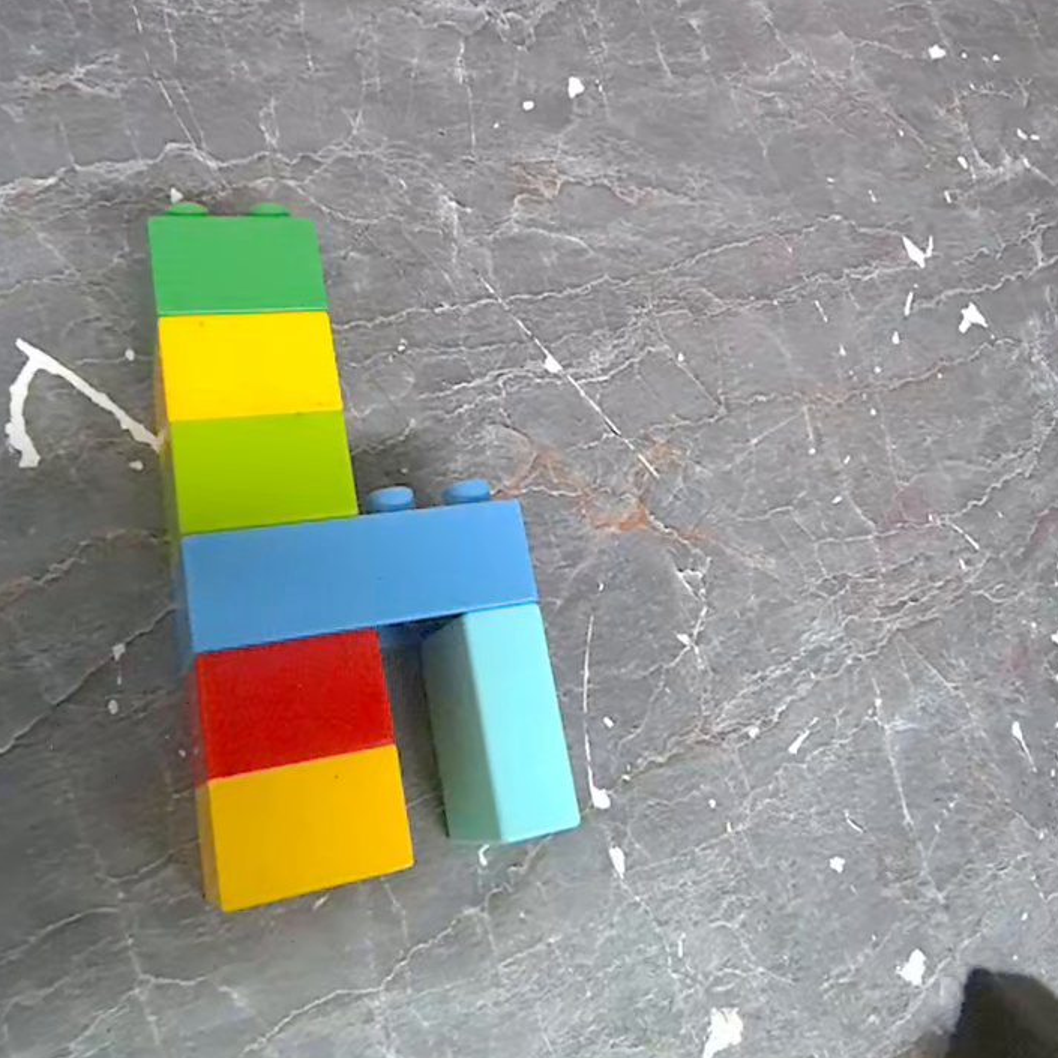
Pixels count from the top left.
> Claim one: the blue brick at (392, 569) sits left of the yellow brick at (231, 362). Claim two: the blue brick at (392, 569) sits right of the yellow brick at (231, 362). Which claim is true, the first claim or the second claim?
the second claim
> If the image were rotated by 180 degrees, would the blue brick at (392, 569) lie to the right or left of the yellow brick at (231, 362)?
left
